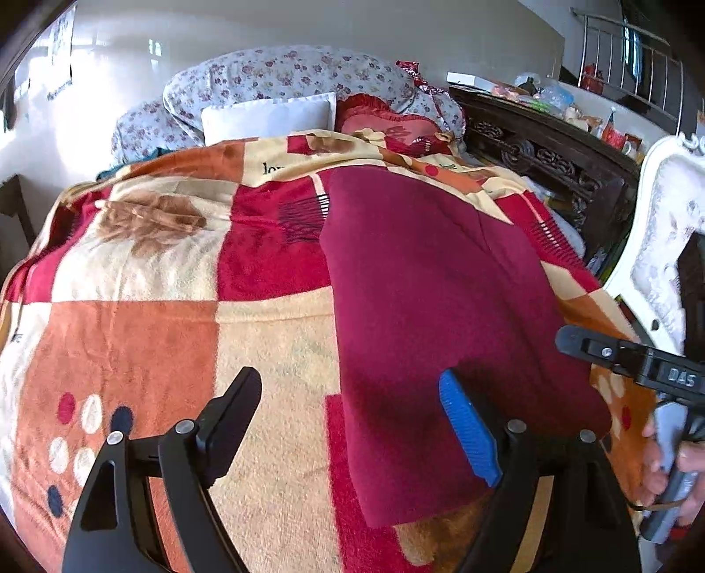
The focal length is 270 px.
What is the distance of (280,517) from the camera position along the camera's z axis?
0.121 meters

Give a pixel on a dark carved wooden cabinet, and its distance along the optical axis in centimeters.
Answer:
[550,162], 70.3 centimeters

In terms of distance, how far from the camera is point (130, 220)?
268 millimetres

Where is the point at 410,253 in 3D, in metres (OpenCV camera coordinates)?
(0.037, -0.027, 0.164)

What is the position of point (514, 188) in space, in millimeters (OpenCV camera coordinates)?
(374, -246, 499)

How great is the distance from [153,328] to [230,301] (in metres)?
0.081

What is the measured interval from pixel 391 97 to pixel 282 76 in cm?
38.3

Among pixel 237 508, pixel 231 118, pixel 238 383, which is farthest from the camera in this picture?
pixel 231 118

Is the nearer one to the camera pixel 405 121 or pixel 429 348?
pixel 429 348

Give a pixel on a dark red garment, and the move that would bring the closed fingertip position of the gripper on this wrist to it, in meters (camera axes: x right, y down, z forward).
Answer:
(432, 308), offset (0.045, -0.028, 0.014)

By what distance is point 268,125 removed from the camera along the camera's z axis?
1.989 feet

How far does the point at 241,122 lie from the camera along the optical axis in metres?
0.597

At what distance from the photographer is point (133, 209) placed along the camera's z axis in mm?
268

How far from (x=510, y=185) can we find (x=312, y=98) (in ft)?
2.012

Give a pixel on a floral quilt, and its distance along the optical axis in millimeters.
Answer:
(287, 74), 626 millimeters

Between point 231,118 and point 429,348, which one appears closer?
point 429,348

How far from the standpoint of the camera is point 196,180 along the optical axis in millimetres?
353

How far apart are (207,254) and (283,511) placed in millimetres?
228

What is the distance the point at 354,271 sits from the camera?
0.539ft

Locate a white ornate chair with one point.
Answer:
(665, 246)

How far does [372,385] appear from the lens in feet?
0.427
